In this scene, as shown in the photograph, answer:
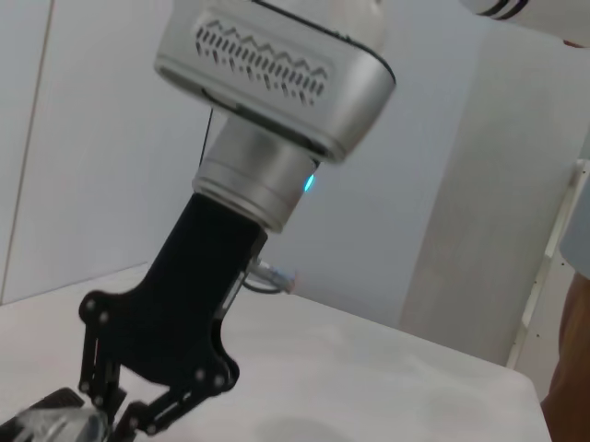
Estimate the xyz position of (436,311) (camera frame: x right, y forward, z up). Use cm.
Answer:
(45.3, 172.9, -27.1)

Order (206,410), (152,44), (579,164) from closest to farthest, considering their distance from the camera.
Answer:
(206,410)
(152,44)
(579,164)

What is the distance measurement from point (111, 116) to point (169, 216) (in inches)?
9.56

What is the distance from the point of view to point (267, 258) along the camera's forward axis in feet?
3.090

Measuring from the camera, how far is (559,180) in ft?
5.312

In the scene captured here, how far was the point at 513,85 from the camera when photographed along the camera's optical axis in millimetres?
1581

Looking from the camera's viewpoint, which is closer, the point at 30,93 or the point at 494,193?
the point at 30,93

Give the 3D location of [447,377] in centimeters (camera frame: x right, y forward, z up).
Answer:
(20.7, 73.9, -20.1)

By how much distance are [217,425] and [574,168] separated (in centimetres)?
143.4

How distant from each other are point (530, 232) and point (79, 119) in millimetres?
1403

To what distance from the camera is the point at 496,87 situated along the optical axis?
158.9cm

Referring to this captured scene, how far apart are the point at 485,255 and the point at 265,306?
1.051 metres

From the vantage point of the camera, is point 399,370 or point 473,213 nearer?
point 399,370

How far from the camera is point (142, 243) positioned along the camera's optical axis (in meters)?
0.841

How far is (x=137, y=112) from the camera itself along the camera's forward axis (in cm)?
73.1

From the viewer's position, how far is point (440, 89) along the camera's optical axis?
0.840 metres

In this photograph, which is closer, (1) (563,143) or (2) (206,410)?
(2) (206,410)

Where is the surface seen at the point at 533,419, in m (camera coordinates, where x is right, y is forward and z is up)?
(0.285, 0.663, -0.229)

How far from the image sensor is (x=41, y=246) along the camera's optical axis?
637 millimetres

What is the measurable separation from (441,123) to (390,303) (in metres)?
0.296

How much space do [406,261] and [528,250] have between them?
936 millimetres

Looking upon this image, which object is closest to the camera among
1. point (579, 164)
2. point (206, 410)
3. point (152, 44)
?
point (206, 410)

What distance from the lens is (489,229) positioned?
166.6 centimetres
